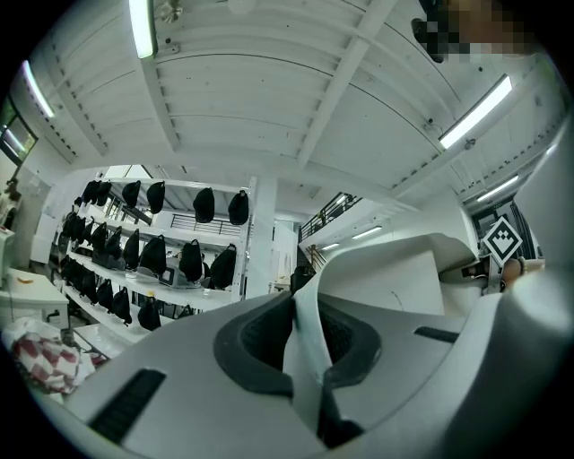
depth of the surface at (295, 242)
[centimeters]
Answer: approximately 354.7 centimeters
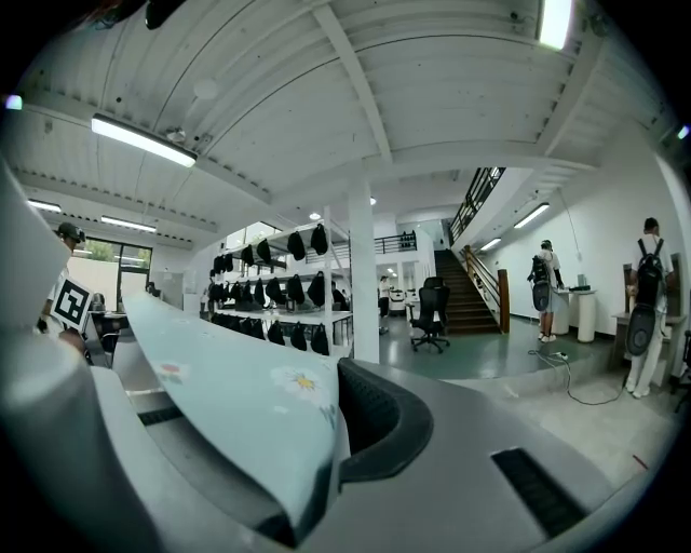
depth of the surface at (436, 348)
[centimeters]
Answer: approximately 227.6 centimeters
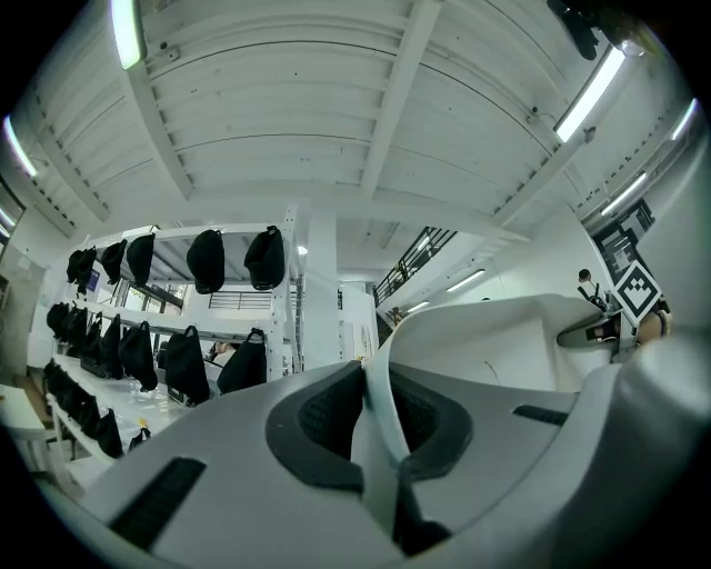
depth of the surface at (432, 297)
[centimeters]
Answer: approximately 517.0 centimeters
